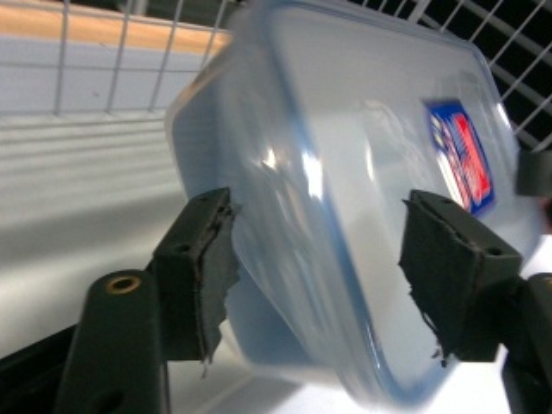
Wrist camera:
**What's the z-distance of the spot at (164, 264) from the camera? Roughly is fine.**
The depth is 7 cm.

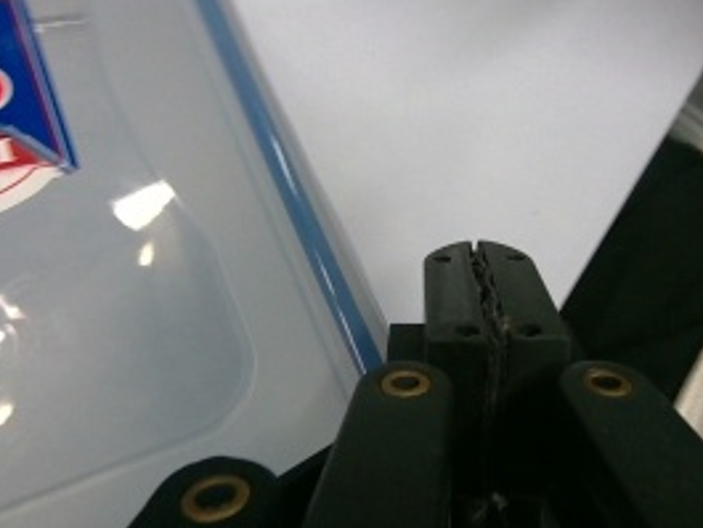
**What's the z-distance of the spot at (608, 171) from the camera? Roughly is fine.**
The depth is 21 cm.

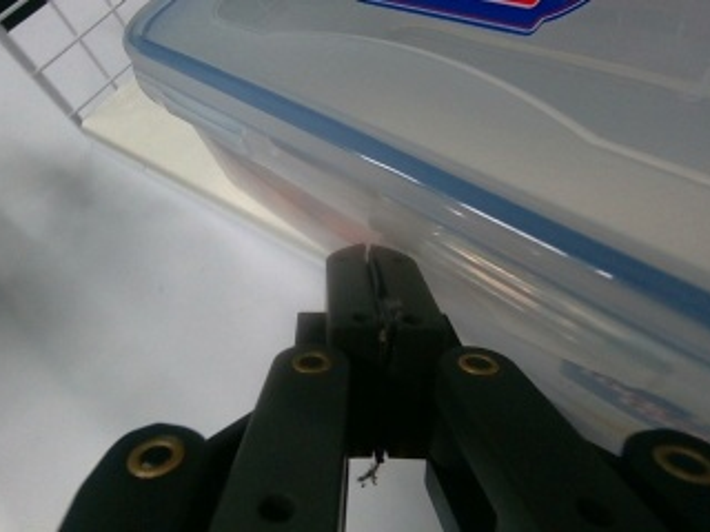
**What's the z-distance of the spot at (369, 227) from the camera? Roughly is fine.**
The depth is 13 cm.

